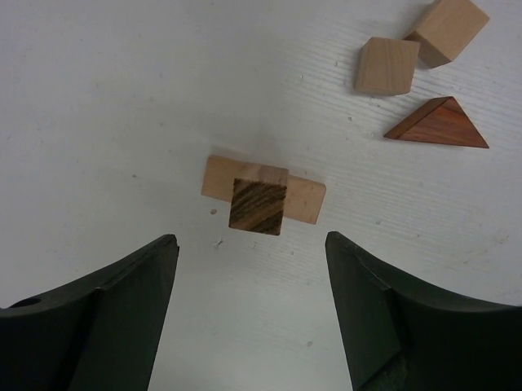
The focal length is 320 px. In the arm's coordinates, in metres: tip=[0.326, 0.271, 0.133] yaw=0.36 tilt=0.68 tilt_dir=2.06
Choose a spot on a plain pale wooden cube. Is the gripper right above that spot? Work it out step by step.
Plain pale wooden cube: pixel (388, 60)
Going straight down, the gripper lands at: (259, 221)
Offset right in the image ~ 0.076 m
Offset up in the image ~ 0.091 m
Image right, in the arm's axes = (cos(yaw), sin(yaw)) = (cos(0.36), sin(0.36)) = (0.936, 0.352)
Image up, in the arm's axes = (-sin(yaw), cos(yaw)) = (-0.352, 0.936)
Move = offset right * image right + offset up * image up = 0.076 * (0.936, 0.352) + 0.091 * (-0.352, 0.936) = (0.039, 0.112) m
Target = tip + move = (0.326, 0.271) + (0.039, 0.112) = (0.365, 0.383) m
Length of the move = sqrt(0.039**2 + 0.112**2) = 0.119 m
Lined up (within 0.02 m)? 0.119 >= 0.02, so no
